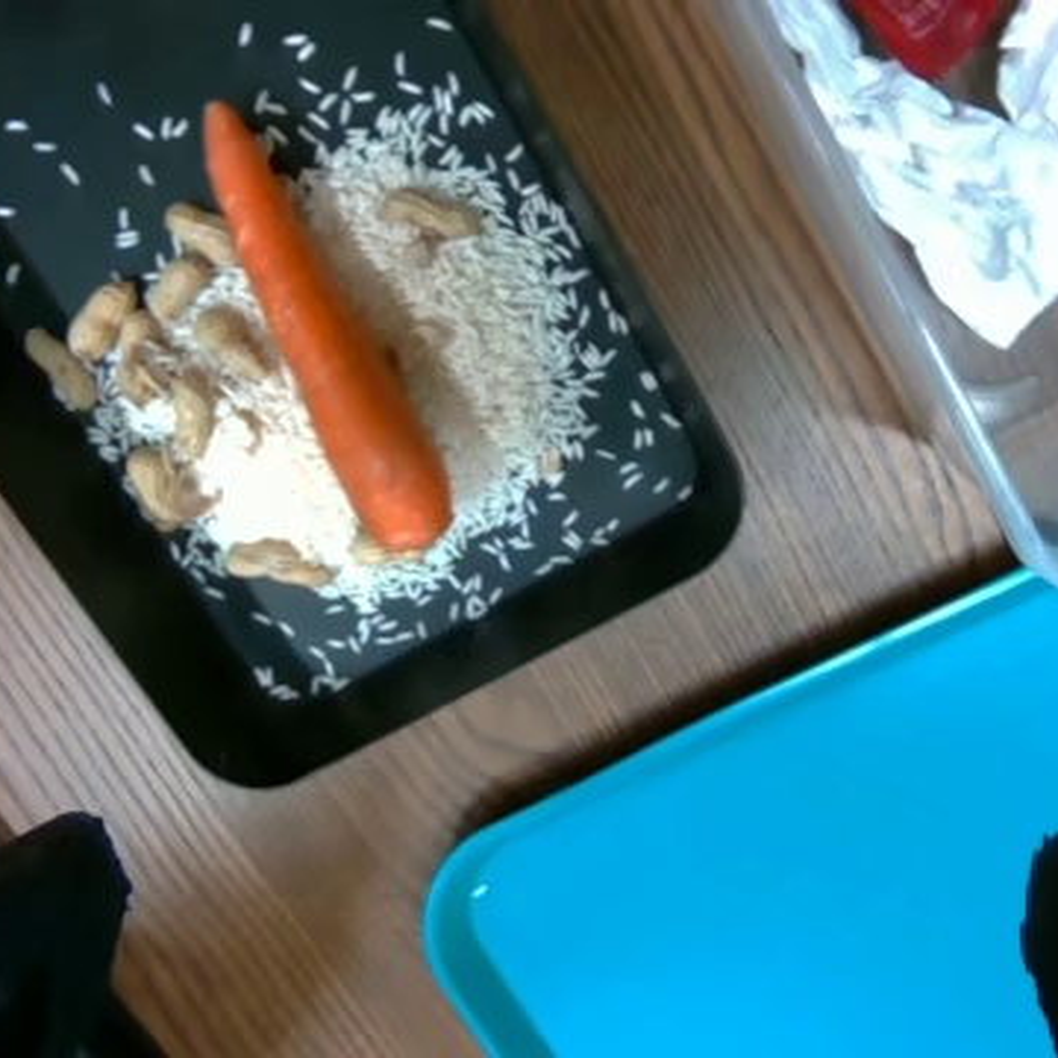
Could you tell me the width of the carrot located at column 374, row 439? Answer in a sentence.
In reality, the carrot located at column 374, row 439 is 22 mm wide.
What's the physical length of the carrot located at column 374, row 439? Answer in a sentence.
Along its longest axis, the carrot located at column 374, row 439 measures 134 mm.
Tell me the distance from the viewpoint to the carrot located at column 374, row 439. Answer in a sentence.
The z-distance from the camera to the carrot located at column 374, row 439 is 264 mm.
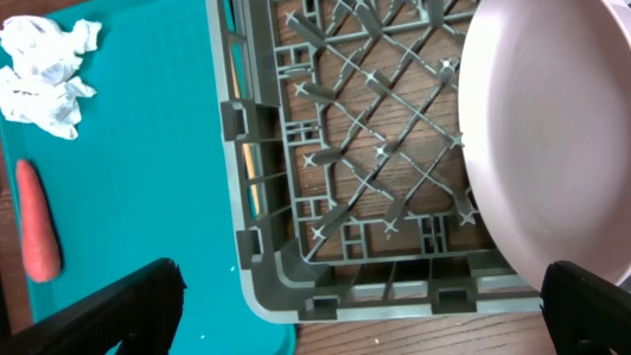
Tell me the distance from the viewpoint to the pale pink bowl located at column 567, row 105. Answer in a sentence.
The z-distance from the camera to the pale pink bowl located at column 567, row 105 is 215 mm.
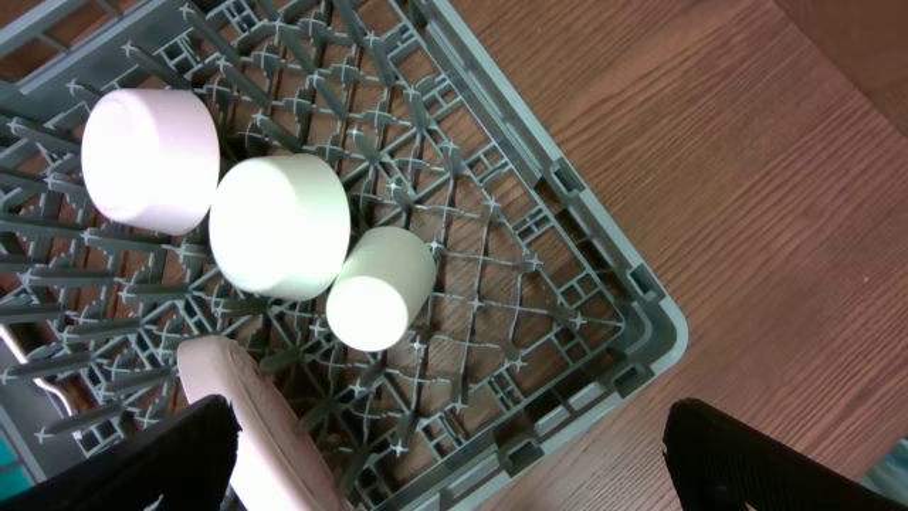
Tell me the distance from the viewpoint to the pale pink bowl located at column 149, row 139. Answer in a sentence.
The z-distance from the camera to the pale pink bowl located at column 149, row 139 is 325 mm.
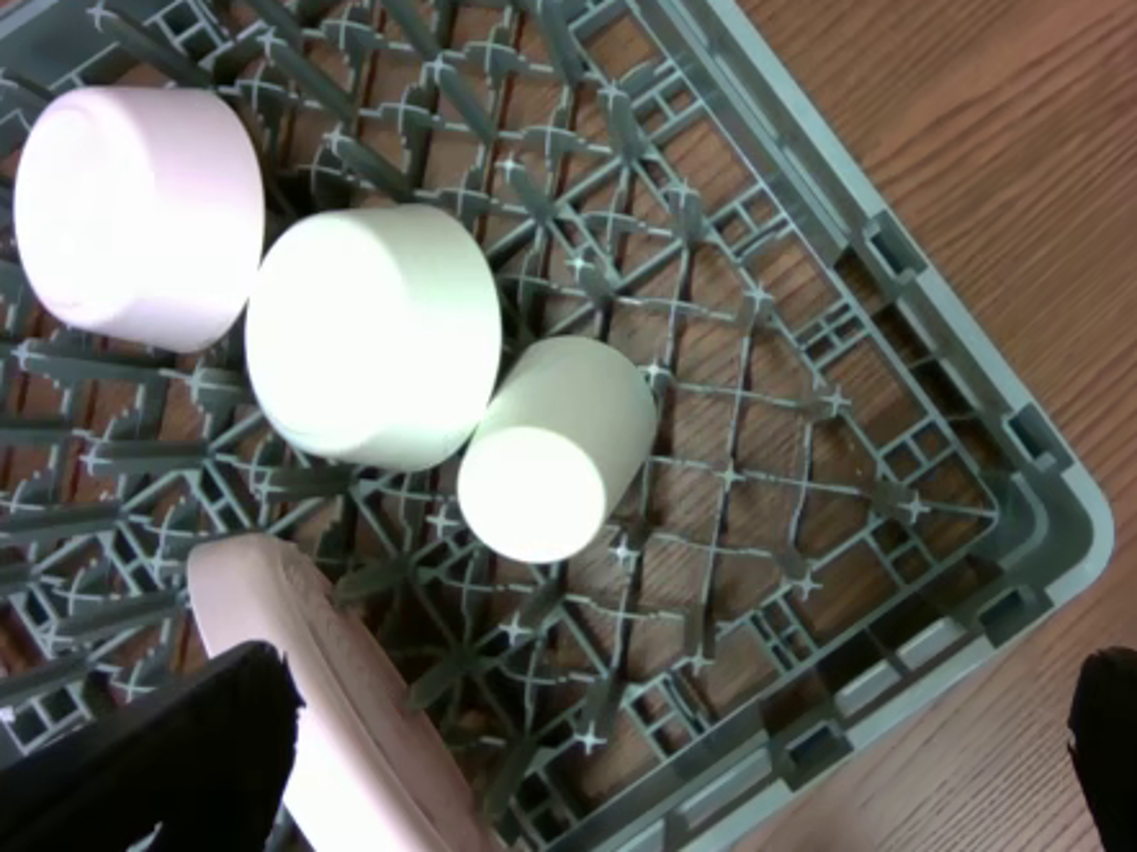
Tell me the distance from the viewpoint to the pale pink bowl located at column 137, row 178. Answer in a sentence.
The z-distance from the camera to the pale pink bowl located at column 137, row 178 is 324 mm.
